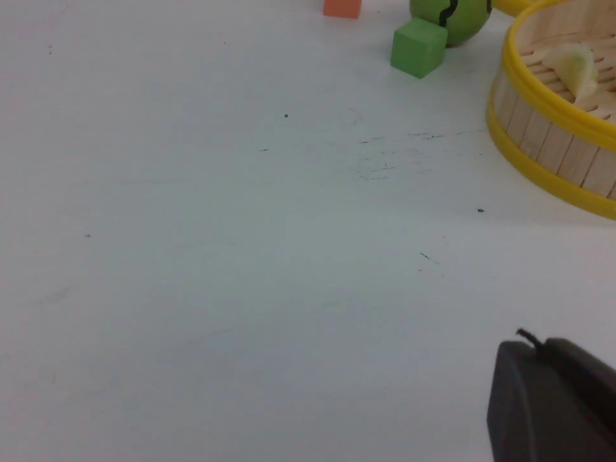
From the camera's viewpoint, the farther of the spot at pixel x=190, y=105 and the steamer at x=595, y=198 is the spot at pixel x=190, y=105.
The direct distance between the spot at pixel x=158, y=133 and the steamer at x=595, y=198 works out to 33 cm.
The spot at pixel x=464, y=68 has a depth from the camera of 53 cm.
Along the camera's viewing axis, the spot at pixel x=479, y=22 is 52 cm out.
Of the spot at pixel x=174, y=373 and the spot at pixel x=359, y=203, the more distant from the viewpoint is the spot at pixel x=359, y=203.
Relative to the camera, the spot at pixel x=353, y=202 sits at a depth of 41 cm.
